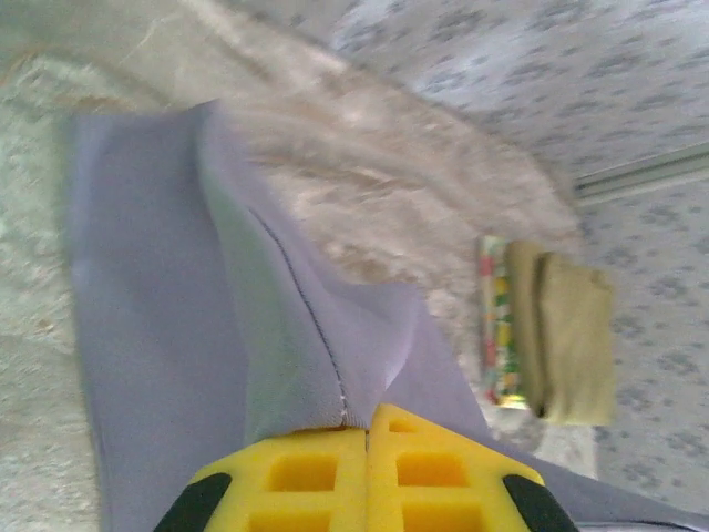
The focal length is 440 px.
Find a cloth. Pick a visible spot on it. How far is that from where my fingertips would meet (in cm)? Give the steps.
Where the fingertips would meet: at (366, 430), depth ≈ 9.3 cm
Cloth: at (559, 298), depth ≈ 50.3 cm
Forward = object depth - fingertip depth = 50.3 - 9.3 = 41.0 cm
Right of the fingertips ≈ 23.1 cm
Down from the fingertips ≈ 0.2 cm
Total distance = √(forward² + right² + down²) = √(41.0² + 23.1² + 0.2²) = 47.1 cm
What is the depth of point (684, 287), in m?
0.650
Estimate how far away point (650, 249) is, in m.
0.692
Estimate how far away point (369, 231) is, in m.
0.424
